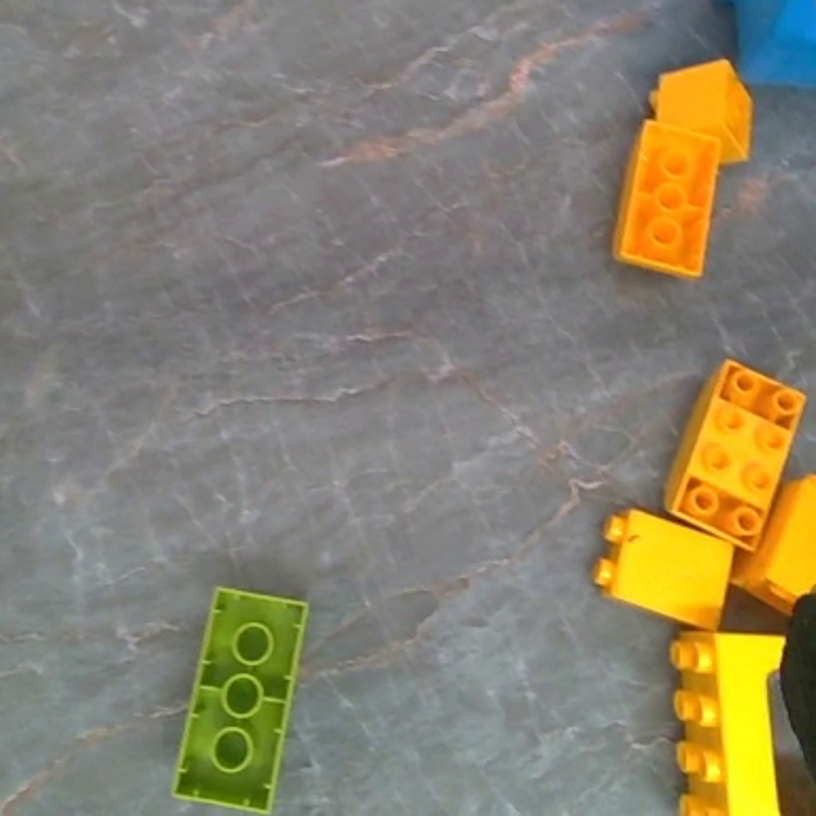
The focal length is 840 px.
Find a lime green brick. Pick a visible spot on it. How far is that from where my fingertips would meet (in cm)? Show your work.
Where the fingertips would meet: at (380, 617), depth: about 9.4 cm
Lime green brick: at (256, 634), depth: about 27.7 cm
Ahead = object depth - fingertip depth = 27.7 - 9.4 = 18.3 cm
Right of the fingertips: about -3.9 cm
Down from the fingertips: about 7.4 cm
Distance = sqrt(ahead^2 + right^2 + down^2) = sqrt(18.3^2 + (-3.9)^2 + 7.4^2) = 20.1 cm
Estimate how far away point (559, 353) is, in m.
0.334
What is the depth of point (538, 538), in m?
0.310
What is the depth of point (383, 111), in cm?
36.8
